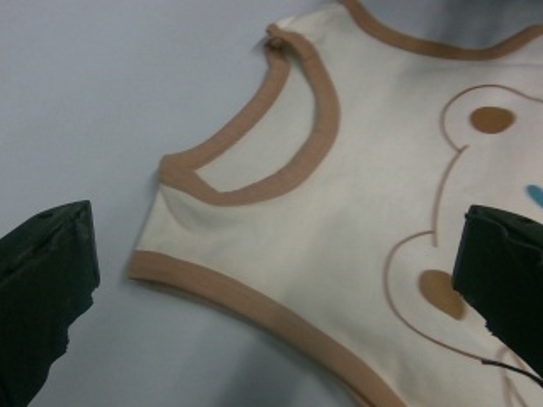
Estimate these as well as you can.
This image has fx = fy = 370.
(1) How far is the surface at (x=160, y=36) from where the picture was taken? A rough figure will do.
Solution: 0.22m.
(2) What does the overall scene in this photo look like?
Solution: A cream sleeveless garment with brown trim lies on a plain, pale surface. A cartoon-like design in brown outlines, with a bit of blue, is printed on it. Dark gripper fingers show at the left and right edges of the photo.
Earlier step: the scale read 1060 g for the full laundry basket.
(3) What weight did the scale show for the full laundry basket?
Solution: 1060 g
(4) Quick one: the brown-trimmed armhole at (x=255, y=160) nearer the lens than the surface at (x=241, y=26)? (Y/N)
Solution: Y.
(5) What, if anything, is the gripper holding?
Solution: The gripper doesn't appear to be holding anything.
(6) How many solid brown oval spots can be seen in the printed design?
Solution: Two
